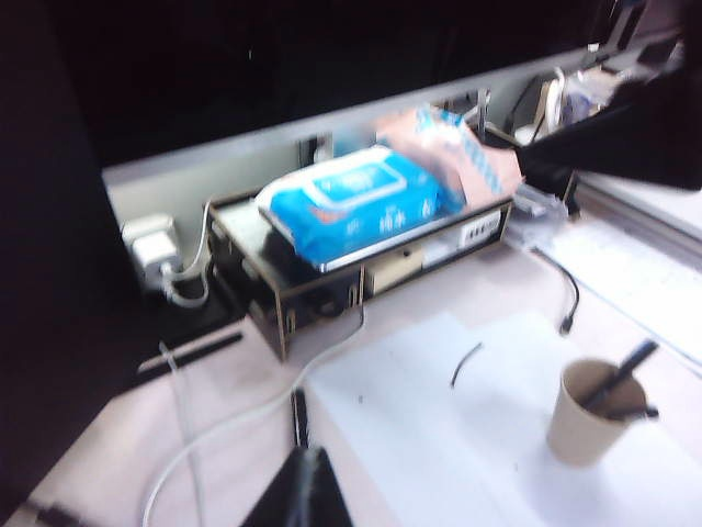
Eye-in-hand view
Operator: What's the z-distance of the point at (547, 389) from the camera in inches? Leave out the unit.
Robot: 22.2
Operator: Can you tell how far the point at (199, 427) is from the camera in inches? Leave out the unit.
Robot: 20.3
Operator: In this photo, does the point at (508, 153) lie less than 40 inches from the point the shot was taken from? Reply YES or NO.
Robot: YES
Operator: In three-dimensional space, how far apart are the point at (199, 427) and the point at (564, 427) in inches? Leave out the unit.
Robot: 14.2
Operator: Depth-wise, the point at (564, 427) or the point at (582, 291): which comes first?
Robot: point at (564, 427)
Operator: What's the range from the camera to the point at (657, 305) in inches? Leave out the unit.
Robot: 26.6
